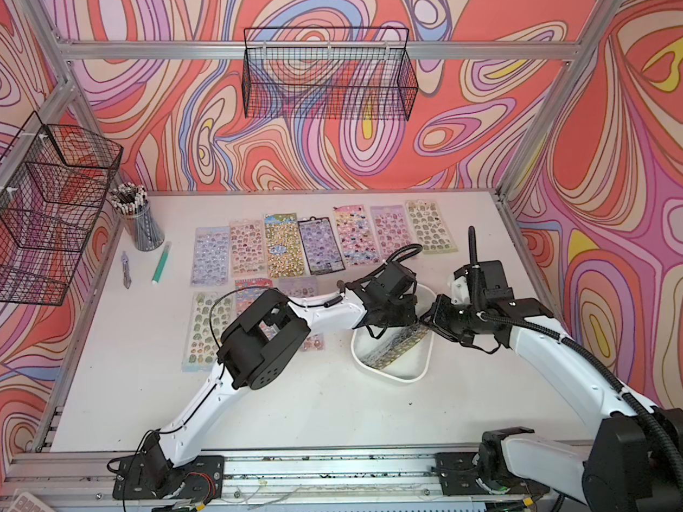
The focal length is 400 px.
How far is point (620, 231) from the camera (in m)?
0.818
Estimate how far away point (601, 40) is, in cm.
87.5
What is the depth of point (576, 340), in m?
0.968
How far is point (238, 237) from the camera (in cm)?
111.5
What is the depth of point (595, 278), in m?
0.888
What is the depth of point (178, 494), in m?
0.725
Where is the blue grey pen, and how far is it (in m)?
(125, 260), 1.054 m
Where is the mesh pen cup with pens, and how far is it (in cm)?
(129, 201), 96.5 cm
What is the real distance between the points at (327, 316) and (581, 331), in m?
0.707
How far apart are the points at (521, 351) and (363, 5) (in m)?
0.751
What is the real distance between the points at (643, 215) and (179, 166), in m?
1.113
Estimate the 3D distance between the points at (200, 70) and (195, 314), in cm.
59.7
